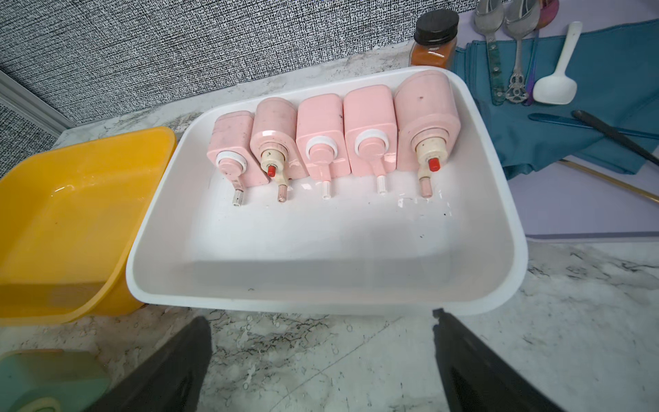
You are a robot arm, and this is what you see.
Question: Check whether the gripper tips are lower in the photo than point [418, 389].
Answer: No.

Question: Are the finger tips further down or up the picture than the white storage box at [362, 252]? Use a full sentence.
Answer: In the picture, the finger tips appear further down.

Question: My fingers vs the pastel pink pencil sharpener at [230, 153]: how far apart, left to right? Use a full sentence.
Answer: The side-to-side move that centers the gripper on the pastel pink pencil sharpener at [230, 153] is 11.2 cm left.

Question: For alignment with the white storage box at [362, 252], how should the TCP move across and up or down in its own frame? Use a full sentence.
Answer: The in-plane displacement from the gripper axis to the white storage box at [362, 252] amounts to 4.4 cm right and 7.4 cm down.

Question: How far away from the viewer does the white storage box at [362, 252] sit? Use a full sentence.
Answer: The white storage box at [362, 252] has a depth from the camera of 25.5 cm.

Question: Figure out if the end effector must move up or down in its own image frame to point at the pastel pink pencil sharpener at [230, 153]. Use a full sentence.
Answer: The gripper, to aim squarely at the pastel pink pencil sharpener at [230, 153], must move in the image up.

